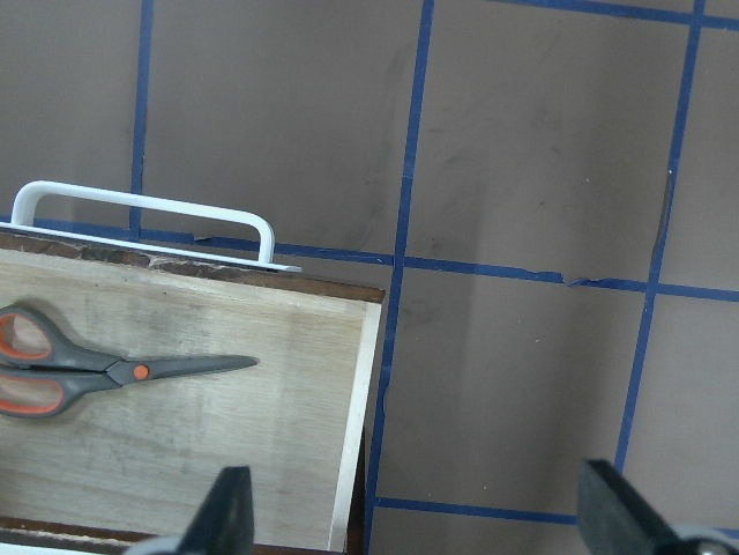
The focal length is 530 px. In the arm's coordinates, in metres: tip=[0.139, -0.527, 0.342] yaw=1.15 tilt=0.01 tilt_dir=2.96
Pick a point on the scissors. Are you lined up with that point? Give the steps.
Scissors: pixel (52, 372)
Going straight down, the gripper lands at: (387, 310)
Offset right in the picture ~ -0.229 m
Offset up in the picture ~ -0.016 m
Picture right, in the arm's axes = (cos(yaw), sin(yaw)) = (cos(1.15), sin(1.15)) = (0.408, 0.913)
Picture up, in the arm's axes = (-sin(yaw), cos(yaw)) = (-0.913, 0.408)
Move = offset right * picture right + offset up * picture up = -0.229 * (0.408, 0.913) + (-0.016) * (-0.913, 0.408) = (-0.079, -0.216) m
Target = tip + move = (0.139, -0.527) + (-0.079, -0.216) = (0.060, -0.743) m
Length of the move = sqrt((-0.079)**2 + (-0.216)**2) = 0.230 m
Lined up (within 0.02 m)? 0.230 >= 0.02, so no
